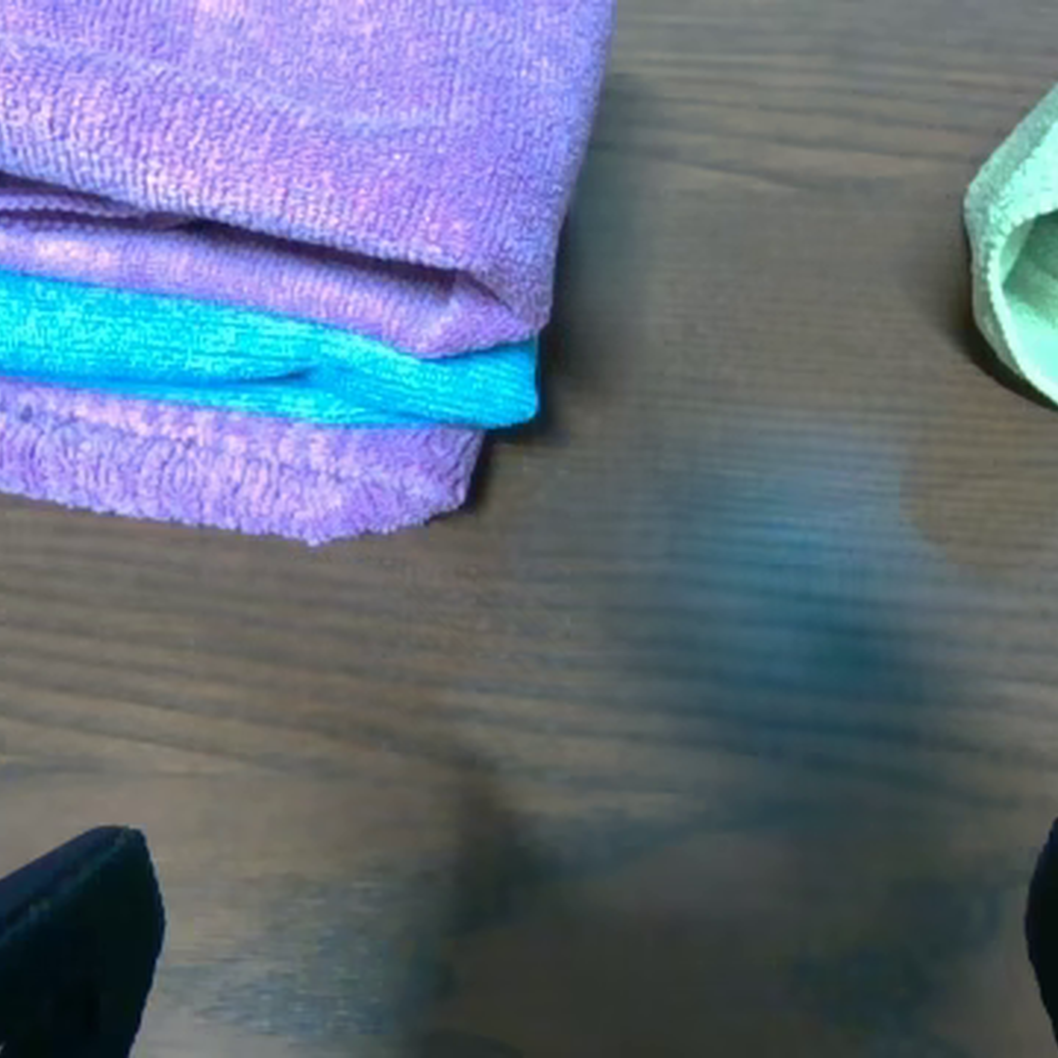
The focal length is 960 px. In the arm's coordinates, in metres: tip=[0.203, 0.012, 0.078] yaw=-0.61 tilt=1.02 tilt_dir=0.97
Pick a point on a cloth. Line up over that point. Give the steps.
Cloth: pixel (286, 157)
Spot straight below the gripper: (576, 987)
Offset right in the image ≈ -0.050 m
Offset up in the image ≈ 0.117 m
Image right, in the arm's axes = (cos(yaw), sin(yaw)) = (cos(-0.61), sin(-0.61)) = (0.820, -0.573)
Image up, in the arm's axes = (-sin(yaw), cos(yaw)) = (0.573, 0.820)
Move = offset right × image right + offset up × image up = -0.050 × (0.820, -0.573) + 0.117 × (0.573, 0.820) = (0.026, 0.125) m
Target = tip + move = (0.203, 0.012) + (0.026, 0.125) = (0.229, 0.137) m
Distance to move = √(0.026² + 0.125²) = 0.128 m
Lined up before the move (within 0.02 m)? 0.128 ≥ 0.02, so no
